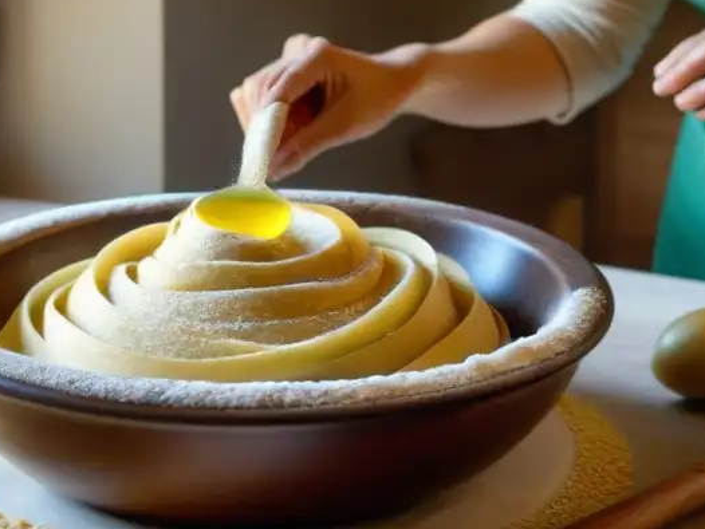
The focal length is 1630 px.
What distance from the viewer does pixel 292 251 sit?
0.92 metres

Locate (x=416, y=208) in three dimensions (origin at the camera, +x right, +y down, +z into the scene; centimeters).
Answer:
(4, -4, 109)

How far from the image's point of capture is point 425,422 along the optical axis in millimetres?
764

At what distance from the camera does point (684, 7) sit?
222 centimetres

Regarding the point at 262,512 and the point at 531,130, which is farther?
the point at 531,130

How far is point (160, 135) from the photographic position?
5.54ft

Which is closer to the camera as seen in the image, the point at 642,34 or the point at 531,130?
the point at 642,34

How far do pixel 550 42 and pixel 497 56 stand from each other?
0.26 ft

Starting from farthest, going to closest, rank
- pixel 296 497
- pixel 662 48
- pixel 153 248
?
pixel 662 48
pixel 153 248
pixel 296 497

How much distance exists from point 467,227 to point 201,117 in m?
0.74

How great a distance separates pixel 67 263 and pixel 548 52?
2.23 ft

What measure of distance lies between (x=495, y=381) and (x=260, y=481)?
121 millimetres

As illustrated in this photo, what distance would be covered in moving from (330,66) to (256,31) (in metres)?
0.65

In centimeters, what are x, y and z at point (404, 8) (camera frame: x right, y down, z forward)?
(7, -35, 224)

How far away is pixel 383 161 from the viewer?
223cm

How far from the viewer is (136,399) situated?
0.74 m

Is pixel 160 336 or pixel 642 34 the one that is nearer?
pixel 160 336

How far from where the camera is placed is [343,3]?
2062 millimetres

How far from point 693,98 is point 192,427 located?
0.53 metres

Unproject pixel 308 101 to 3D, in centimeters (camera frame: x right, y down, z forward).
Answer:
(-3, -12, 122)

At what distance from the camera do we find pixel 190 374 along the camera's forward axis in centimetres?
81

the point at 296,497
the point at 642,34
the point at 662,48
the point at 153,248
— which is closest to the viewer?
the point at 296,497

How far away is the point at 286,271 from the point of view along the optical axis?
2.89ft
